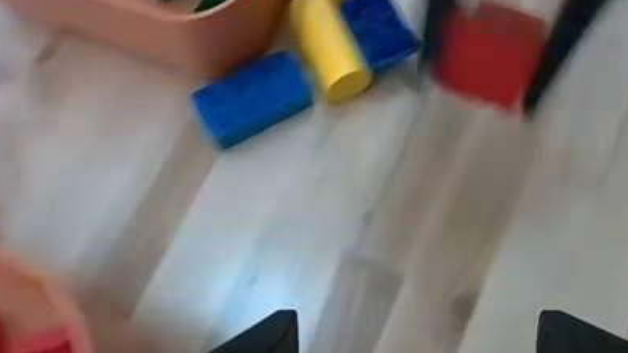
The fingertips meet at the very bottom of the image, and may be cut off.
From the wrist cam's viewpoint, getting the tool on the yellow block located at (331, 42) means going up.
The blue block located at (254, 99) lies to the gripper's left.
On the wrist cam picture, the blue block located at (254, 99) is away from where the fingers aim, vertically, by 3 centimeters up.
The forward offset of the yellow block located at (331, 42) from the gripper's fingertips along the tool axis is 22 centimeters.
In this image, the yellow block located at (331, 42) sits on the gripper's left.
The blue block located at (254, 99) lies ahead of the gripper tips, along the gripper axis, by 21 centimeters.
